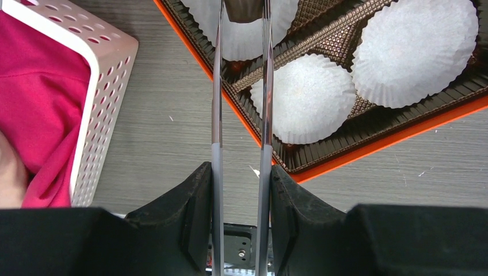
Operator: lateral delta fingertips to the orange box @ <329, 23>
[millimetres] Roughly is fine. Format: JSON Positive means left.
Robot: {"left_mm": -64}
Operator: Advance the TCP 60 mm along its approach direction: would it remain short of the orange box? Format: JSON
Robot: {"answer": true}
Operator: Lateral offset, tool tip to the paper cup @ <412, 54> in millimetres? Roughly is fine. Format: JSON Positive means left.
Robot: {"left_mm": -148}
